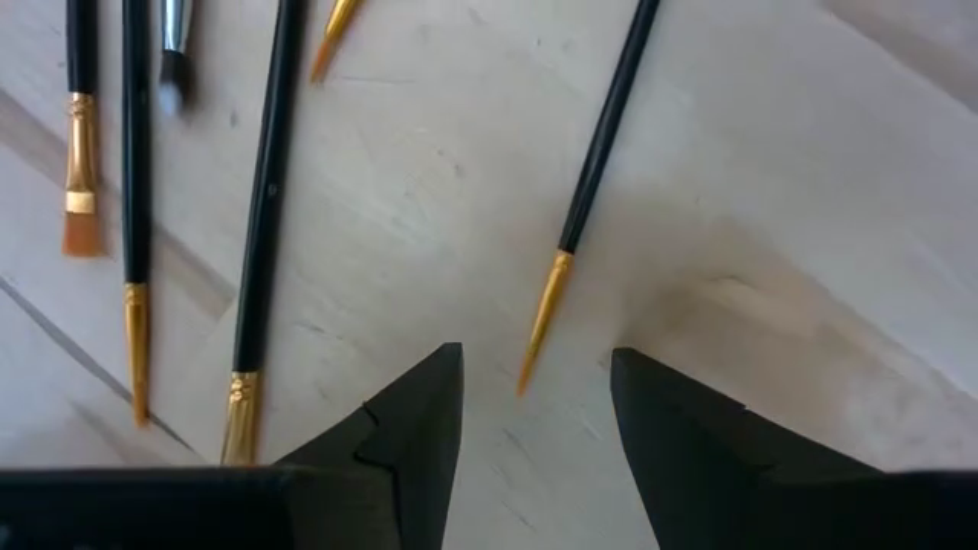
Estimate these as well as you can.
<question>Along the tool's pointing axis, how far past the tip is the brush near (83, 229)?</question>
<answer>around 30 millimetres</answer>
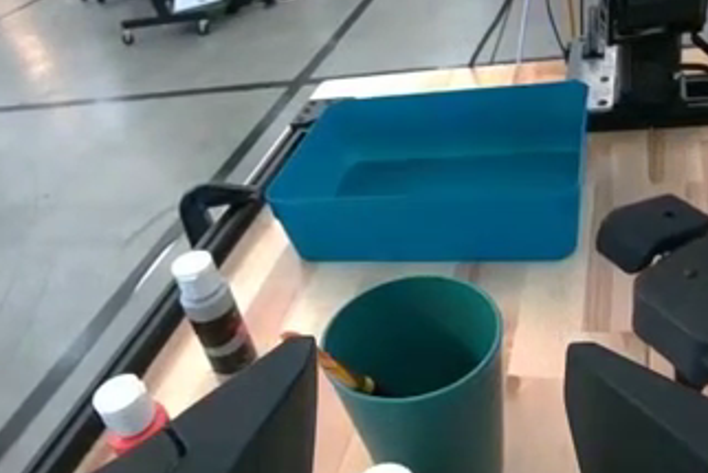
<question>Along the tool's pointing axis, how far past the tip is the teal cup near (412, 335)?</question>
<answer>around 240 millimetres</answer>
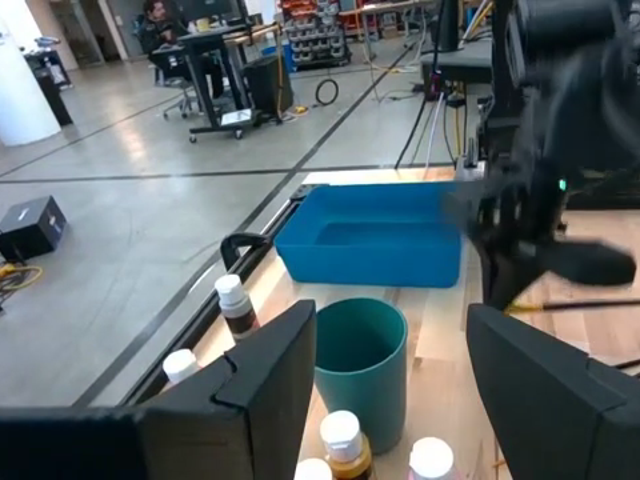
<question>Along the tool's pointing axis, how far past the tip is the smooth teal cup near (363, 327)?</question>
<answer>around 234 millimetres</answer>
